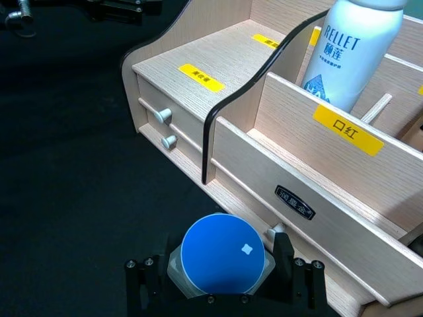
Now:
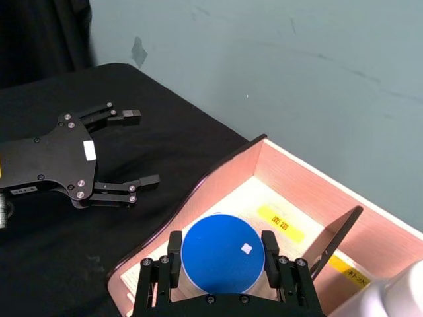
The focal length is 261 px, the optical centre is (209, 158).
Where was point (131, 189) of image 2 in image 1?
[137, 2]
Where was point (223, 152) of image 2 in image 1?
hidden
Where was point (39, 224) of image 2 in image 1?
[58, 78]
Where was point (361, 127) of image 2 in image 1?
out of view
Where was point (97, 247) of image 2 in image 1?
[110, 92]
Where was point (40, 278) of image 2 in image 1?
[63, 109]
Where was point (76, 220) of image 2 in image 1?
[91, 77]
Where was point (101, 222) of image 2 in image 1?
[113, 78]
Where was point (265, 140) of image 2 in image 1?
out of view
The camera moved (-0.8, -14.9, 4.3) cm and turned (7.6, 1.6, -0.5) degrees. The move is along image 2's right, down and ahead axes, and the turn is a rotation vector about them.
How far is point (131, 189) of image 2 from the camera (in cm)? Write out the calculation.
Match in image 1: (137, 2)
Lens distortion: small
With the camera's turn undone = (137, 2) rotated by (-7.6, -1.6, 0.5) degrees = (135, 44)
Disparity in y = 44 - 189 = -145 px
Pixels from centre = 44 - 158 = -114 px
Depth = (focal length × move down - pixels from centre × move ahead) / disparity = (261 × (-14.9) - (-114) × 4.3) / (-145) = (-3888.9 - (-490.2)) / (-145) = -3398.7 / (-145) = 23.4 cm
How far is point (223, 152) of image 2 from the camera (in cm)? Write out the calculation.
Match in image 1: hidden, so can't triangulate
Estimated depth ≈ 45.5 cm
